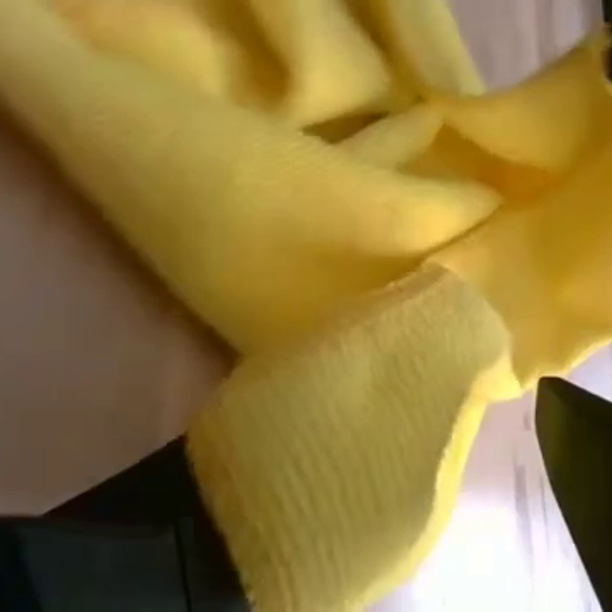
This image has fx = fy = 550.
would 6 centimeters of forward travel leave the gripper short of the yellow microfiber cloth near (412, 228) No.
